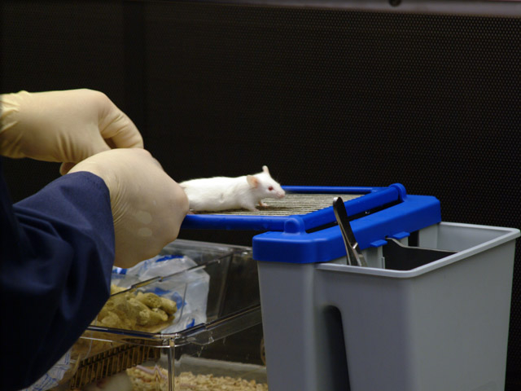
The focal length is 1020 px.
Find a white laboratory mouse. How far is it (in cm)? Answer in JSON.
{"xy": [231, 191], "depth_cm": 91.6}
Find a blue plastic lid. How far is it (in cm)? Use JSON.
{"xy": [330, 239], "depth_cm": 76.4}
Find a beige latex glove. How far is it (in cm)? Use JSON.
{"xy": [138, 202], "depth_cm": 78.0}
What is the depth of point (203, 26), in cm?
121.0
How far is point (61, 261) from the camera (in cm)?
63.0
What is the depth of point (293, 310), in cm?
76.0
